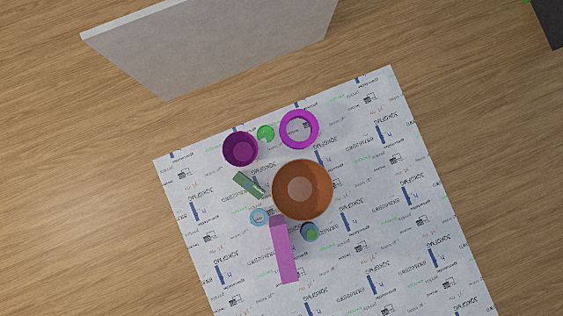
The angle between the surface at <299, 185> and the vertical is 90 deg.
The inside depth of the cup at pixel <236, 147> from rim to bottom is 103 mm.
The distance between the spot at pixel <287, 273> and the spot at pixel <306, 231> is 190 mm.
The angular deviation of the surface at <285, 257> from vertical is 90 deg.
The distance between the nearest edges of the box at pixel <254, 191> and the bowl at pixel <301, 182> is 16 mm.
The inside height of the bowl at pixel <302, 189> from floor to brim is 73 mm.
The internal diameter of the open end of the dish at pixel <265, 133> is 51 mm.
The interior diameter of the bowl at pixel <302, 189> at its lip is 169 mm.
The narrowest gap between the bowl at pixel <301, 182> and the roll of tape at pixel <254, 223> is 51 mm.
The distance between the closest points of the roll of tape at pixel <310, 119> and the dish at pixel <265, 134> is 13 mm.
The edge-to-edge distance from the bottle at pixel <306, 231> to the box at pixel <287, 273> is 38 mm.
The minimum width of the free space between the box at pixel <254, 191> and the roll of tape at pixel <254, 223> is 27 mm.
